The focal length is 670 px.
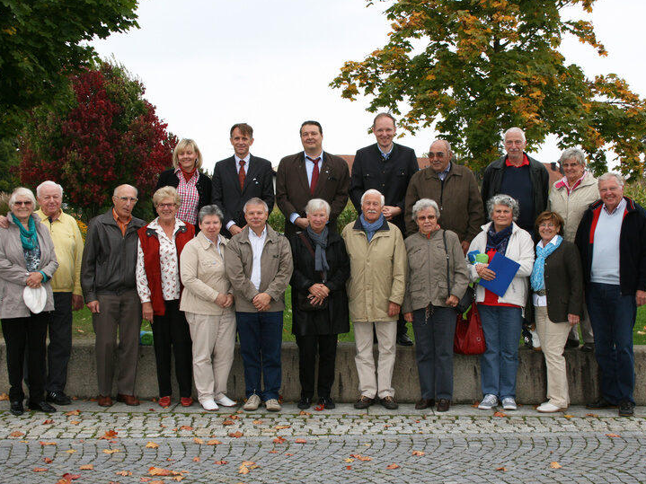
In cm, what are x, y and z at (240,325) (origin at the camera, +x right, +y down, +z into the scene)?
(-80, 81, 645)

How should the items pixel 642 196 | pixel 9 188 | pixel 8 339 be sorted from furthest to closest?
pixel 9 188 > pixel 642 196 > pixel 8 339

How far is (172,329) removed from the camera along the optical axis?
6585 mm

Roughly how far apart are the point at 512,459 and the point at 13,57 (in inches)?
335

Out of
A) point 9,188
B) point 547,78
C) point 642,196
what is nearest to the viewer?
point 547,78

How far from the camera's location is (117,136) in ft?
101

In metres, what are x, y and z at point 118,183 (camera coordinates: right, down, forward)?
(-9.55, -2.72, 31.11)

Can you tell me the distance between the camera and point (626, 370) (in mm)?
6336

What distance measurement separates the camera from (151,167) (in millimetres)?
30862

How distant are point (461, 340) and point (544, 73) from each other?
498 inches

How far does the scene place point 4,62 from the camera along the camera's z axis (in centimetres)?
947

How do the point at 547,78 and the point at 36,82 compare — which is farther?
the point at 547,78

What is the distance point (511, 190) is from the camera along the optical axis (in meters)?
6.95

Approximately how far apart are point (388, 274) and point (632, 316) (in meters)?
2.31

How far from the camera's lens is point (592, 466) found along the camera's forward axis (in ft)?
15.9

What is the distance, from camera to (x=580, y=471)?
4.75 meters

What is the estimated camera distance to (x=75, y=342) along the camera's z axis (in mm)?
7111

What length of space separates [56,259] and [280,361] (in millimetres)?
2385

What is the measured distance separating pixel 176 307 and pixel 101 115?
26063 mm

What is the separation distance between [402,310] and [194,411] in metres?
2.24

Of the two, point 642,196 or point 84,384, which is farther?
point 642,196

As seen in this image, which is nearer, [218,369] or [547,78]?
[218,369]

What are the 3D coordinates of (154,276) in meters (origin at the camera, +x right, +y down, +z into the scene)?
(-1.64, 0.33, 6.47)
